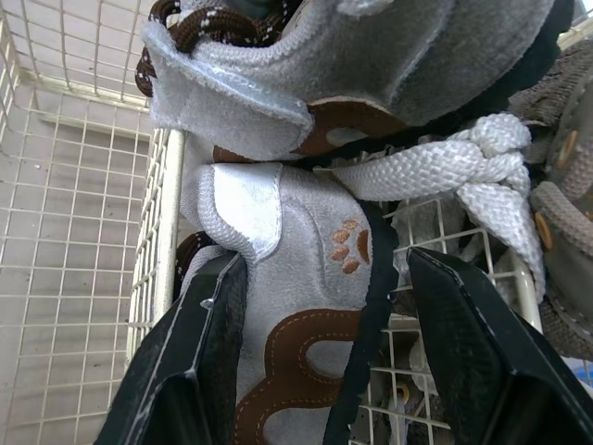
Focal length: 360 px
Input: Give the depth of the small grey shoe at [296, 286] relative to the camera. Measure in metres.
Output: 0.104 m
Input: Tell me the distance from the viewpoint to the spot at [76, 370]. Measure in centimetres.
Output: 18.7 cm
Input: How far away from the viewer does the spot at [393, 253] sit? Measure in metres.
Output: 0.115 m
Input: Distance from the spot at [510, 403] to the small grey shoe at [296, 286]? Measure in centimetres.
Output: 5.8 cm
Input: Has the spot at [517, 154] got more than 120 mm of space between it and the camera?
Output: no
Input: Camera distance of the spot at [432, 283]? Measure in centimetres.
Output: 8.8 cm
